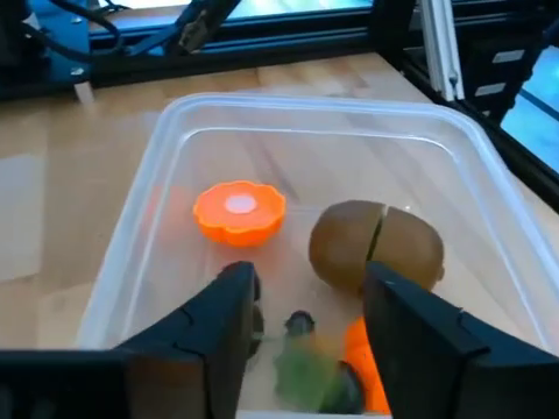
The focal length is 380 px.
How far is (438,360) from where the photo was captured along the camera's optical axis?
2.52 inches

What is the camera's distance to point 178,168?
0.624ft

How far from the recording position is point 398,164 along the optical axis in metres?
0.28

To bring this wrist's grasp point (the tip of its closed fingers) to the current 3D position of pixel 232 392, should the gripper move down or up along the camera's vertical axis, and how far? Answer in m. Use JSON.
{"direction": "down", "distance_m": 0.018}

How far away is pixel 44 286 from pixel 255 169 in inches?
5.77

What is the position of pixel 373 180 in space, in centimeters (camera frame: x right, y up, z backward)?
(6.6, 2.0, -26.7)

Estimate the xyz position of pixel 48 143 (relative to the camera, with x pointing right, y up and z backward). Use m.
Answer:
(-0.170, 0.048, -0.274)

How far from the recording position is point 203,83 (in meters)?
0.34

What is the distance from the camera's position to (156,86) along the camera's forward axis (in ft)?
1.10

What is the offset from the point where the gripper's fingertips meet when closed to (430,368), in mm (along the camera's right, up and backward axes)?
(18, -8, 43)

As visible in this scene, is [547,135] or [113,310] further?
[547,135]

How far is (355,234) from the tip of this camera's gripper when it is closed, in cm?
7.3

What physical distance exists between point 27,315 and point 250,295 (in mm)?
152

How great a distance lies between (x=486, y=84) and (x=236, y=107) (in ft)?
1.37

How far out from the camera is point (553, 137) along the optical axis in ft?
5.70

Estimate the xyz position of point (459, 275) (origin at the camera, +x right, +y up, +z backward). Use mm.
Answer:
(104, -38, -217)

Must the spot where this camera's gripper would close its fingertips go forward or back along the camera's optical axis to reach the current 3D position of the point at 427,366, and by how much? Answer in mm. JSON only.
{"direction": "back", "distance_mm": 42}

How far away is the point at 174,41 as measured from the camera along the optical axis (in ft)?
1.07

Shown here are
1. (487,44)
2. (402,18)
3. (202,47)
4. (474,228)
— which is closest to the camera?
(474,228)

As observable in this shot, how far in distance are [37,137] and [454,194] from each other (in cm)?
30.6

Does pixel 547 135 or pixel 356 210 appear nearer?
pixel 356 210

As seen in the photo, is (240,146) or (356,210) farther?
(240,146)

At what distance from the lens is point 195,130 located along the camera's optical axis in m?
0.20

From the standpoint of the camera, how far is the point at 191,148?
0.665ft

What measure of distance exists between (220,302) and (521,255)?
0.453ft

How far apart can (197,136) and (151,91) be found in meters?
0.16

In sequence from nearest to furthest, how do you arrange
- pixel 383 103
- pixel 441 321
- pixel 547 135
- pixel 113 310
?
pixel 441 321
pixel 113 310
pixel 383 103
pixel 547 135
